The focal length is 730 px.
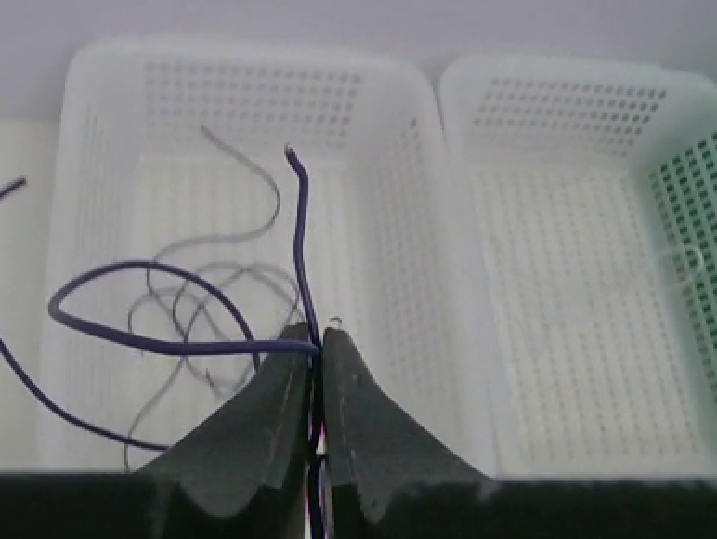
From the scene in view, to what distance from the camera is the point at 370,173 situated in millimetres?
591

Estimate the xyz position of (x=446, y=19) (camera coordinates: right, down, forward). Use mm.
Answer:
(66, -187, 546)

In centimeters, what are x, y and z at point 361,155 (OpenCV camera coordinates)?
(0.2, -9.4, 59.9)

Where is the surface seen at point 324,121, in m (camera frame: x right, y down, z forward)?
(-0.028, -0.120, 0.590)

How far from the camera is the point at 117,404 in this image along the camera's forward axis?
0.495 metres

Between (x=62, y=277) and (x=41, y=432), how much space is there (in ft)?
0.325

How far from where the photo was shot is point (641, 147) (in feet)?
2.210

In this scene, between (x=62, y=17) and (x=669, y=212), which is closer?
(x=62, y=17)

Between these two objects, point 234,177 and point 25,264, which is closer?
point 25,264

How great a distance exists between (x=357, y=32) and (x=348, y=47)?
0.050 feet

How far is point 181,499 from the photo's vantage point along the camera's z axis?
0.040 metres

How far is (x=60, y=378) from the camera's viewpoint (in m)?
0.430

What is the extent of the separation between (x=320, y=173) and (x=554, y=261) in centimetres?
21.4

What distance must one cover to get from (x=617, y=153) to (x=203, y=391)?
0.432 meters

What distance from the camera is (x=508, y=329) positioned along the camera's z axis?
597 mm

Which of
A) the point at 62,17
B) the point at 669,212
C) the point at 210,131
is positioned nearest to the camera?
the point at 62,17

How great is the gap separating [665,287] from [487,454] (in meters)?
0.290

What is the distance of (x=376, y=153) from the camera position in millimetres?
587

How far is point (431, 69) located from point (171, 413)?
0.336 meters

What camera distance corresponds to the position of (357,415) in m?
0.097

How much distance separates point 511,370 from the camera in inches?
22.96

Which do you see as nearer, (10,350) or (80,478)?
(80,478)

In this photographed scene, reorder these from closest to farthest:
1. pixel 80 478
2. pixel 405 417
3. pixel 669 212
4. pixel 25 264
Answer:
1. pixel 80 478
2. pixel 405 417
3. pixel 25 264
4. pixel 669 212
